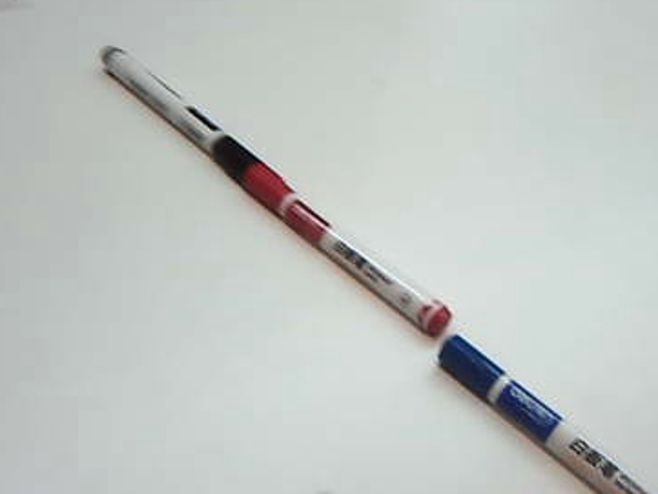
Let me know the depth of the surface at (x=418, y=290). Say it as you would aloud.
forty-one centimetres
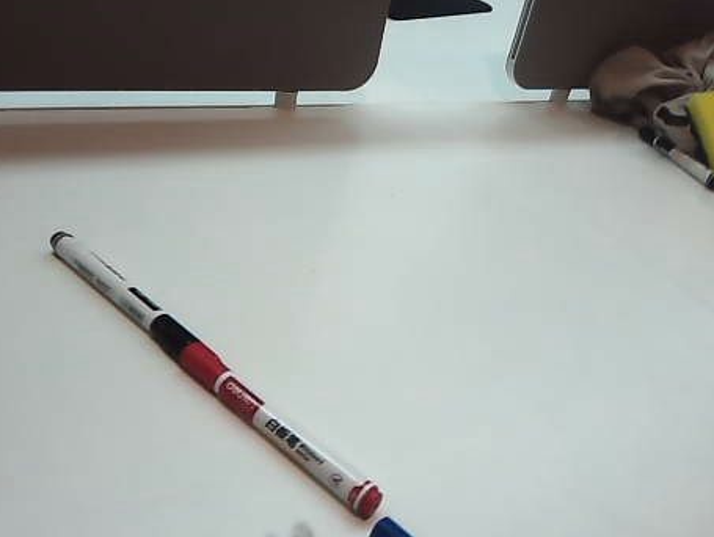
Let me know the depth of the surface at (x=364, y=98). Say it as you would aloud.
eighty-six centimetres
